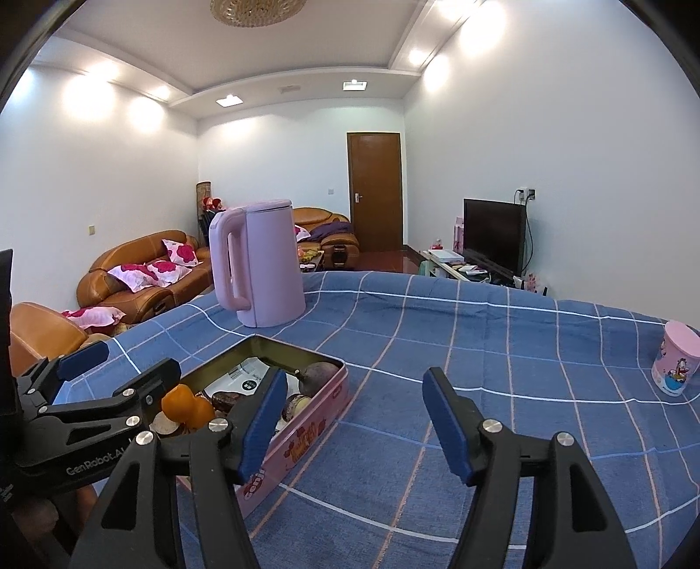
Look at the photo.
1. Find which of the surface at <236, 478> and the surface at <541, 259> lies farther from the camera.
surface at <541, 259>
2. Could you figure out which of the surface at <233, 105> and the surface at <160, 331> is farther away?
surface at <233, 105>
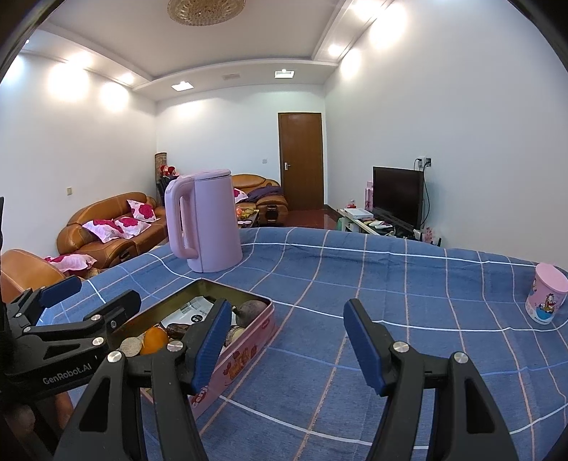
3. Find which of the surface at <401, 209> and the surface at <114, 191> lies farther from the camera.
surface at <114, 191>
4. Could you figure out which of the surface at <159, 163> and the surface at <108, 275> is farther away?
surface at <159, 163>
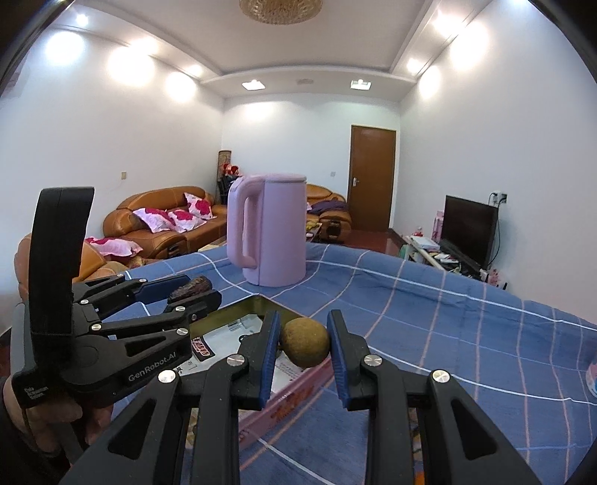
5. Find which of the surface at <221, 271> and the surface at <314, 105> lies farther from the camera.
surface at <314, 105>
6. Could you figure out which of the surface at <322, 215> and the surface at <466, 332> is farther away?
surface at <322, 215>
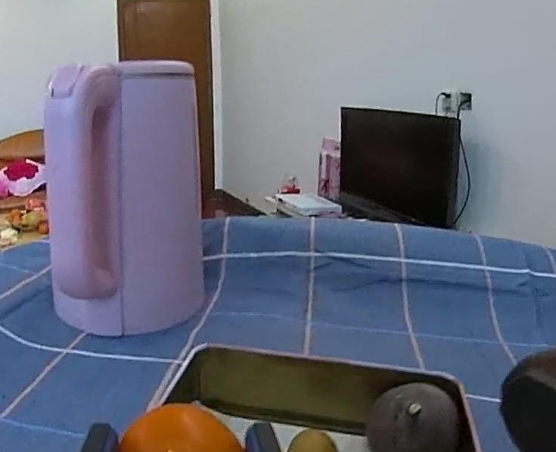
7. Find which of the surface at <410, 82> and the surface at <262, 37> lies farther from the camera.
surface at <262, 37>
8. Could you figure out which of the surface at <227, 57> and the surface at <30, 397> is farther away?
surface at <227, 57>
